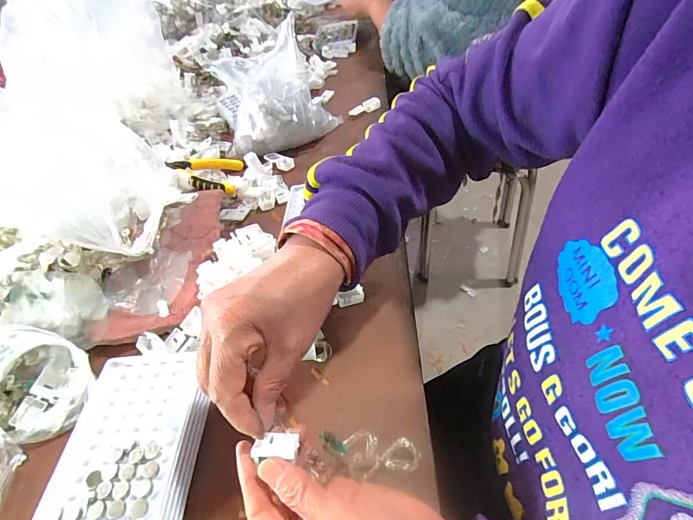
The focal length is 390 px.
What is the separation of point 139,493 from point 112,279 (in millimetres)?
225

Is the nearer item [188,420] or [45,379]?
[188,420]

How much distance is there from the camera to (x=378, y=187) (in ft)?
0.92

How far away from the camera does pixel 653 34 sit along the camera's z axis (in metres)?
0.18

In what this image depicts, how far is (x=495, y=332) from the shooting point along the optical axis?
3.702 feet

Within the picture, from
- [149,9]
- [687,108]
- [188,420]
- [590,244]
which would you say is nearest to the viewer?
[687,108]

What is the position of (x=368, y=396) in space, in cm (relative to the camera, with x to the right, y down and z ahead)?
(1.8, 11.3, 31.6)

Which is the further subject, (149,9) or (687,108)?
(149,9)

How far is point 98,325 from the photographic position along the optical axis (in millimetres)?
383

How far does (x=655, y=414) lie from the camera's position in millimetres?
168

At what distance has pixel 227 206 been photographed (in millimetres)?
520

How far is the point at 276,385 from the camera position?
0.756ft

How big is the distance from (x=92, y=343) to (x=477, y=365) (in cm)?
43.6

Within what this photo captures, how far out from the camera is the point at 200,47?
2.642 feet

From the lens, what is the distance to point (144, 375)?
32.7 centimetres

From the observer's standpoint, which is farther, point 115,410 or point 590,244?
point 115,410

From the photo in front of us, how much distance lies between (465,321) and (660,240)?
41.47 inches

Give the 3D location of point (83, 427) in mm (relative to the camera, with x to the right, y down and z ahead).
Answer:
(-213, 135, 303)

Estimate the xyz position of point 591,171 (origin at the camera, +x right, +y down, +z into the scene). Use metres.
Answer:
(0.134, -0.048, 0.215)

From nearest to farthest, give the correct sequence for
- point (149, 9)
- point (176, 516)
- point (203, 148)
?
point (176, 516), point (203, 148), point (149, 9)

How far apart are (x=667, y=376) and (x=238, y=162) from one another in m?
0.55

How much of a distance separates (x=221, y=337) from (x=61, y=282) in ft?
0.86

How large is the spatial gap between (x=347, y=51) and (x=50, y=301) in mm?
734
